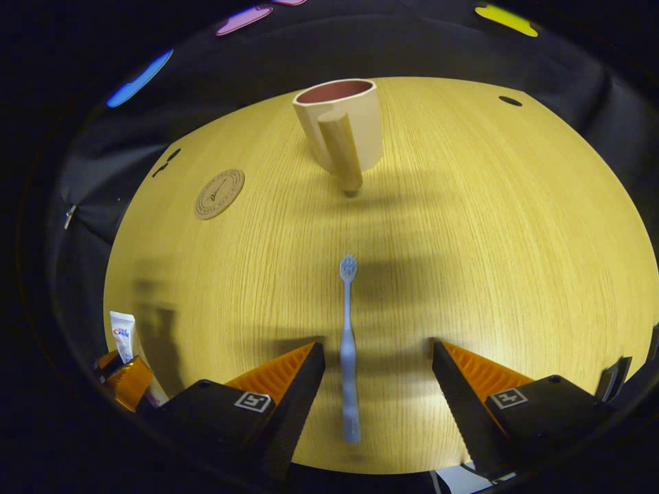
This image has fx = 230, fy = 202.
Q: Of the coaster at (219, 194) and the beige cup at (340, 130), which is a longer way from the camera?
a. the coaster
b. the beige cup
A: a
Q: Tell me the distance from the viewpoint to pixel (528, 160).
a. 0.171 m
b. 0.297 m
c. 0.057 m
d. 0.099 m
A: a
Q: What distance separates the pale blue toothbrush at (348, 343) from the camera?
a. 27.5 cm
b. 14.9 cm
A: b
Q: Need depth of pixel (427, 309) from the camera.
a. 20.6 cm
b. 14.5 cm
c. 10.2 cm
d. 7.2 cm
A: b
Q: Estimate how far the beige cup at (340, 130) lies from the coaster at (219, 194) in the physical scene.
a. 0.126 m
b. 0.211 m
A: b
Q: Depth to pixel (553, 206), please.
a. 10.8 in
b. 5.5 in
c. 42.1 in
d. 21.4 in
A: b
